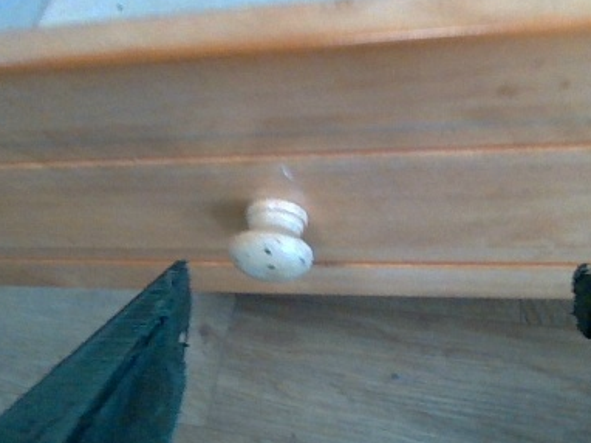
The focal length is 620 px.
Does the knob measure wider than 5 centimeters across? nope
